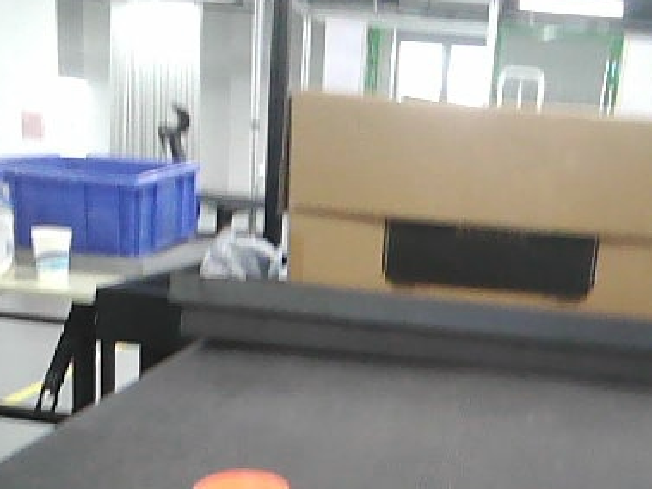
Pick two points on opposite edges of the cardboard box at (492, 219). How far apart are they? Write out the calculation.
Real size ≈ 20.8 cm
Endpoints: (486, 297), (501, 110)
Apparent size = √((501 − 486)² + (297 − 110)²) = 188 px
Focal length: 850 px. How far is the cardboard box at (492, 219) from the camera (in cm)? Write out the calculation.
Depth = focal length × real size / apparent size = 850 × 20.8 / 188 = 94.0 cm
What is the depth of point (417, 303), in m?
0.925
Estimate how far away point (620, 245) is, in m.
0.924
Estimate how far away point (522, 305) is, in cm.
93.5
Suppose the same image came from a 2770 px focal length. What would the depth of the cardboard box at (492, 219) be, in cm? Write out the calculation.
Depth = focal length × real size / apparent size = 2770 × 20.8 / 188 = 306.5 cm
